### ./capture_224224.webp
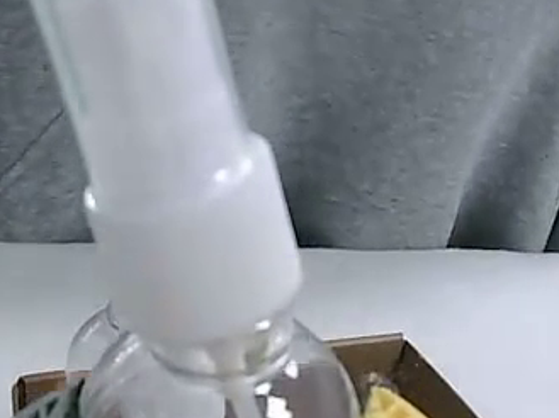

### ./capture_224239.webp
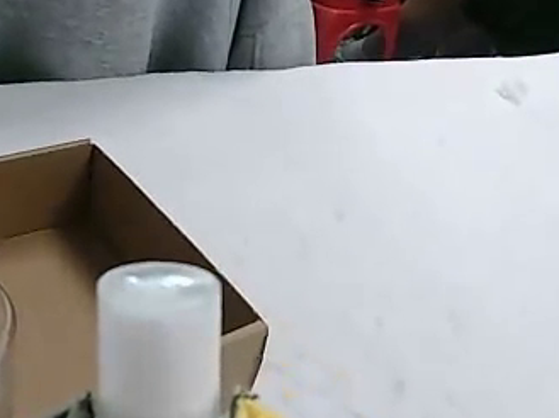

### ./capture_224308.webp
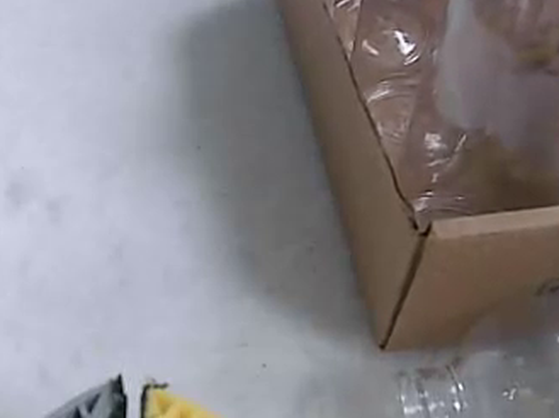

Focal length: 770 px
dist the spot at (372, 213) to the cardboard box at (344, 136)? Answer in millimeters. 27 mm
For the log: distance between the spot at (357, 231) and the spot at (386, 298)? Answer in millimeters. 24 mm
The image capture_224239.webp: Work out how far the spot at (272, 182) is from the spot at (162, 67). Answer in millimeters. 181 mm
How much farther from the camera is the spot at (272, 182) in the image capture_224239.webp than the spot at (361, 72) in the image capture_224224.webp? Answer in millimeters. 99 mm
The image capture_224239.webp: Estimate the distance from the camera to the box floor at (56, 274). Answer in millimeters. 429 mm
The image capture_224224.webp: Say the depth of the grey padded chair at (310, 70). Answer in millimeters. 439 mm
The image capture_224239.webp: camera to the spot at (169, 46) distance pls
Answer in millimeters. 649 mm
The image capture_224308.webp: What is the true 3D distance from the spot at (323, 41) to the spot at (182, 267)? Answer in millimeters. 72 mm
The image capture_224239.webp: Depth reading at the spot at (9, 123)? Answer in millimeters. 544 mm
